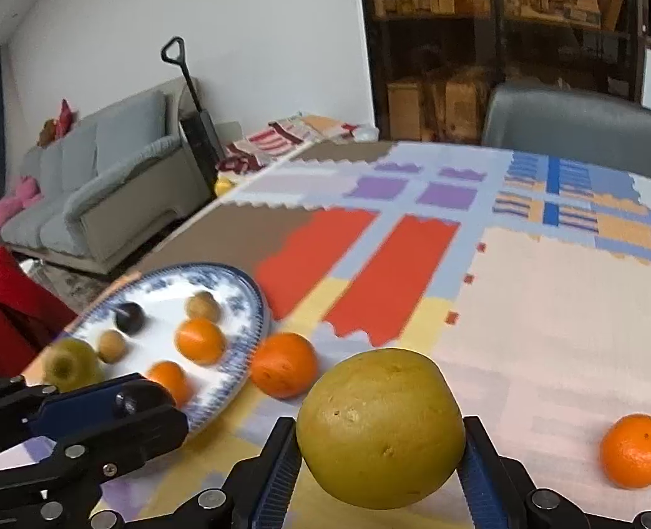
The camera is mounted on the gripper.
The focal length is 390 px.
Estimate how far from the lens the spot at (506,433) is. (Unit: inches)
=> 7 inches
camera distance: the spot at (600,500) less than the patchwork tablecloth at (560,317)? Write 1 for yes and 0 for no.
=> 1
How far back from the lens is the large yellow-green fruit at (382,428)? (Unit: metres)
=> 0.09 metres
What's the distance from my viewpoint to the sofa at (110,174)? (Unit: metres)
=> 1.59 metres
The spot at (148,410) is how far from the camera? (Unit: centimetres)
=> 12 centimetres
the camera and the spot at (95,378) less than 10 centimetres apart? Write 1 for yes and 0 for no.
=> 0
